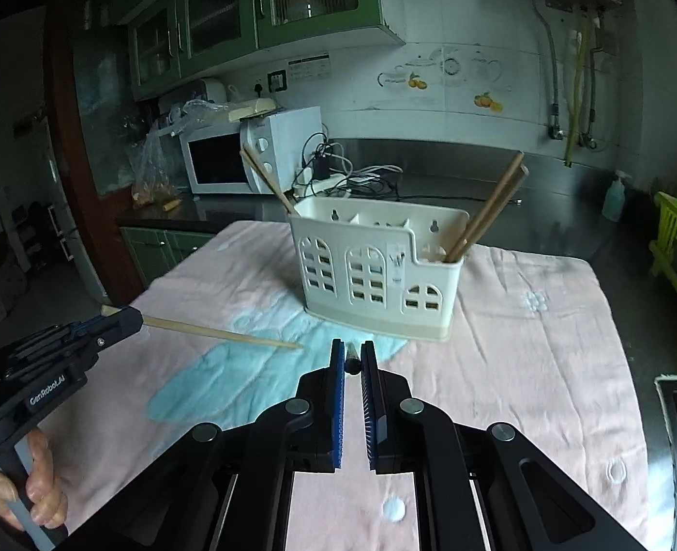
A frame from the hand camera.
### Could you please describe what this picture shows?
Two black grippers, one of them held by a hand, are over a pink and blue cloth in a kitchen, with a white utensil holder containing wooden sticks, and a microwave and tangled cables behind it.

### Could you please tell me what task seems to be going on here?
Putting chopsticks into a holder

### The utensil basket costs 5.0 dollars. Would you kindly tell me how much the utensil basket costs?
The utensil basket costs 5.0 dollars.

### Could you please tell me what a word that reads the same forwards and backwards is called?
It is called a palindrome.

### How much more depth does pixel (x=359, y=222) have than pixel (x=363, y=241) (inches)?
2

